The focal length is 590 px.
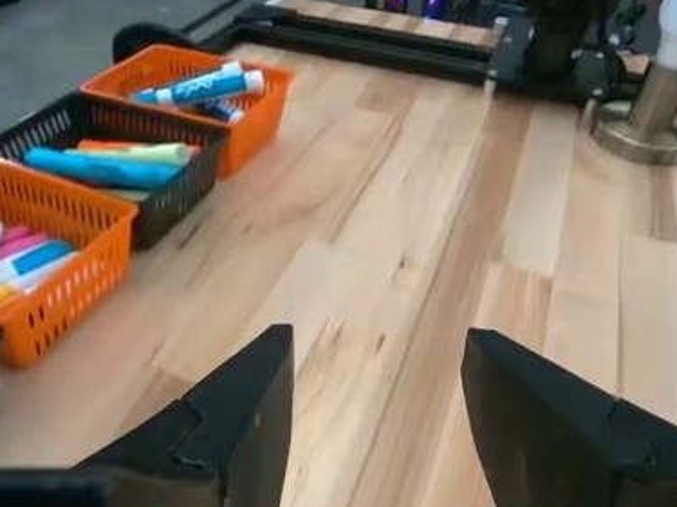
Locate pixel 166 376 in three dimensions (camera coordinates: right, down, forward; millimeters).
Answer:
(-98, 70, 333)

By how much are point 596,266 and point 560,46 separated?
11.30 inches

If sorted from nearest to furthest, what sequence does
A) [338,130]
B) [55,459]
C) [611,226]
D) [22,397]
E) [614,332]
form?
1. [55,459]
2. [22,397]
3. [614,332]
4. [611,226]
5. [338,130]

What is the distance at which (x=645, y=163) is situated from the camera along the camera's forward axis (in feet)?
1.773

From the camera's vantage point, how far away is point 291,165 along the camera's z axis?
1.678ft

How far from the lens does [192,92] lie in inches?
19.68

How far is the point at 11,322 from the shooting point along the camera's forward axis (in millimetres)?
293

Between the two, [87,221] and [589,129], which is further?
[589,129]

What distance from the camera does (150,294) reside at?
1.253 feet

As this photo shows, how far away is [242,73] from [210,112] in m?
0.045

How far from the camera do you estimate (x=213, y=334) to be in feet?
1.176

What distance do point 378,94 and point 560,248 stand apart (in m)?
0.280

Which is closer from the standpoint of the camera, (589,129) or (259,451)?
(259,451)

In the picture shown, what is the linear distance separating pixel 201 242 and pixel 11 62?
2834mm

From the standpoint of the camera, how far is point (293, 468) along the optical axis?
0.963 feet

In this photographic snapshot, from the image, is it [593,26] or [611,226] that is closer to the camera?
[611,226]

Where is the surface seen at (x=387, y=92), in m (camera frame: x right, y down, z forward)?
(0.052, -0.174, 0.633)

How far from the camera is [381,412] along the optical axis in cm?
32.2

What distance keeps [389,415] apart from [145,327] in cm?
15.9

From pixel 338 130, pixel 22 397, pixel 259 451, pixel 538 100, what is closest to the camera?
pixel 259 451

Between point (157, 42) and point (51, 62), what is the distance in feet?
8.153

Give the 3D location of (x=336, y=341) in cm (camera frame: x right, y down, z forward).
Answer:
(-0.1, 5.4, 35.9)

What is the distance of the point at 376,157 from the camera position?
1.734ft
